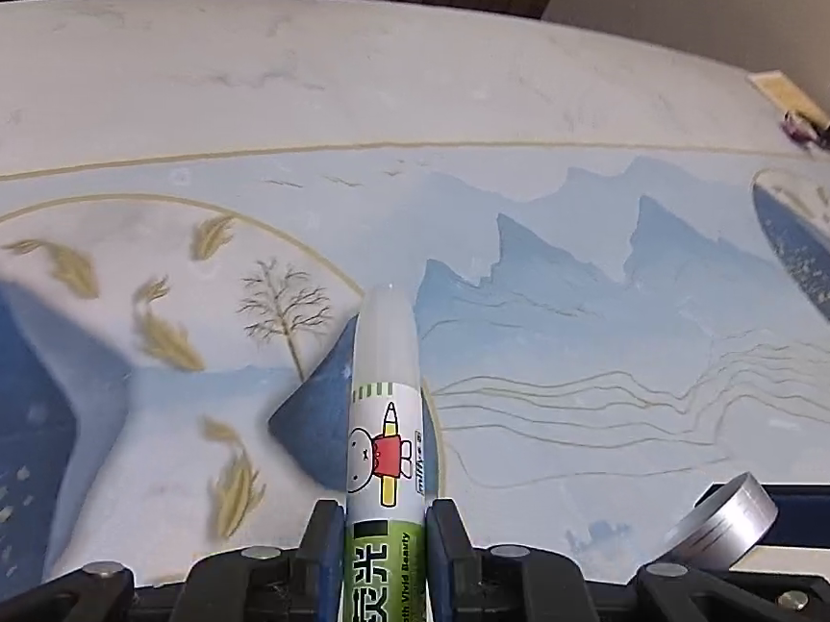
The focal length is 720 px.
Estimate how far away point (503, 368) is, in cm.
33.8
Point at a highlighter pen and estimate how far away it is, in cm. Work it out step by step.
Location: (388, 493)
Edges: (346, 504), (425, 504)
Apparent span = 425 - 346 = 79 px
Real span ≈ 1.7 cm
Depth = focal length · real span / apparent span = 720 · 1.7 / 79 = 15.5 cm
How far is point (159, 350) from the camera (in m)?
0.287
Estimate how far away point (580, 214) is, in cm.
43.6
